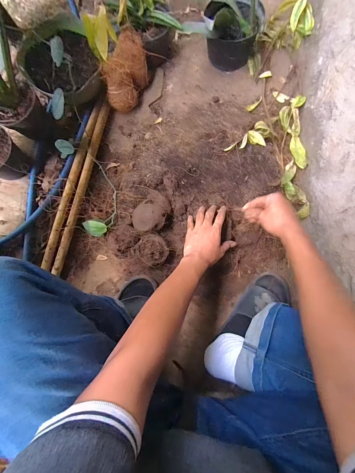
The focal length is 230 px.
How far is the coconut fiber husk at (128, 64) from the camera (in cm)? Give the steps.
Edge pixels: (120, 31), (132, 110)
Actual size ≈ 20.8 cm
Apparent size = sqrt((132 - 120)^2 + (110 - 31)^2) = 80 px
Depth = focal length * actual size / apparent size = 230 * 20.8 / 80 = 59.8 cm
